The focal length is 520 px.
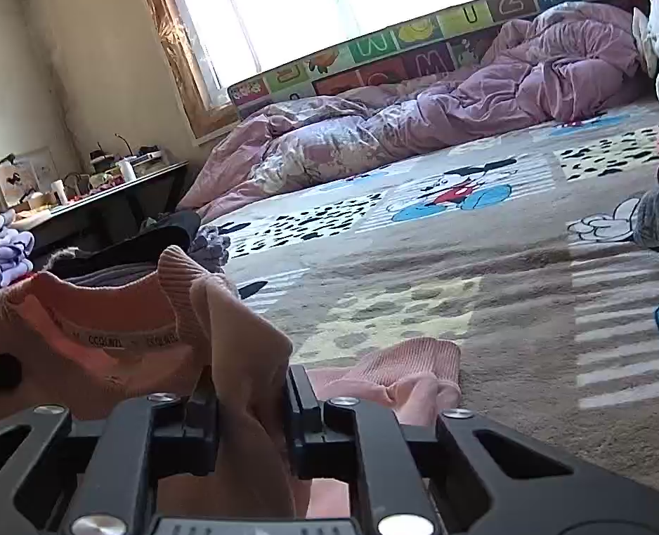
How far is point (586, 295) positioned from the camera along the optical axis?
35.4 cm

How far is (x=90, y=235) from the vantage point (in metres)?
2.320

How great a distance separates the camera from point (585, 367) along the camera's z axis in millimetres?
275

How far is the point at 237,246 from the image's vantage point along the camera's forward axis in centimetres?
101.9

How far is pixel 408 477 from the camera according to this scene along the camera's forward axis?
0.070 meters

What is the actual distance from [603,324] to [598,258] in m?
0.122

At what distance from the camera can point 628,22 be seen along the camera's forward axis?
119.0cm

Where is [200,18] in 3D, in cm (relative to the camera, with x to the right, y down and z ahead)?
(-52.5, -106.9, 201.0)

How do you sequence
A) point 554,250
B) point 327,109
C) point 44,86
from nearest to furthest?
point 554,250
point 327,109
point 44,86

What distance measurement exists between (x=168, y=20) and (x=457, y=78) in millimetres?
1257

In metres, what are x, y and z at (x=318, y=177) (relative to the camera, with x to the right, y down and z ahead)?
(-0.030, -0.272, 1.568)

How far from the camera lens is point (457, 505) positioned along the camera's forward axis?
7.5 cm

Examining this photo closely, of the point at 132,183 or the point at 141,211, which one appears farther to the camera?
the point at 141,211

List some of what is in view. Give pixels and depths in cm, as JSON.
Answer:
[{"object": "ribbed cuff", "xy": [414, 359], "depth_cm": 31.1}, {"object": "pink sweater", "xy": [119, 328], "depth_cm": 18.1}]

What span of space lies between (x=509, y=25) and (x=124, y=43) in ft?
5.475

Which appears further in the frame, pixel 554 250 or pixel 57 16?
pixel 57 16

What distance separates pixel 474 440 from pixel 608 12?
1609 millimetres

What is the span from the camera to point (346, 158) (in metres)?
1.536
